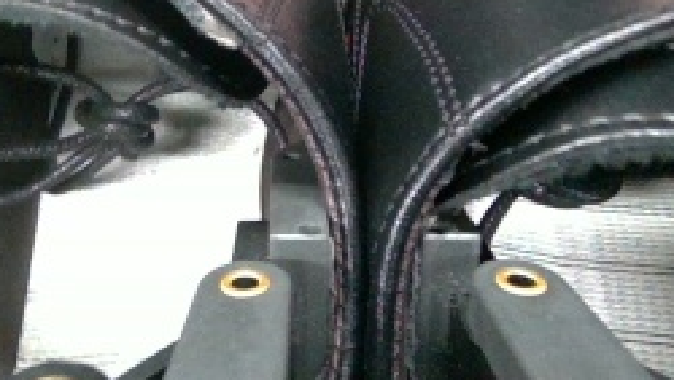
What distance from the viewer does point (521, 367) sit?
6.0 centimetres

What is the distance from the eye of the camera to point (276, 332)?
6.3 centimetres

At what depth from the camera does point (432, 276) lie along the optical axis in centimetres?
7.7

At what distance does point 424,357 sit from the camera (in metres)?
0.08

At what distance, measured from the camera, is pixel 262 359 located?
0.06m

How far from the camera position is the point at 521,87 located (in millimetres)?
63

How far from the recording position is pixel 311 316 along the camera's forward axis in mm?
79
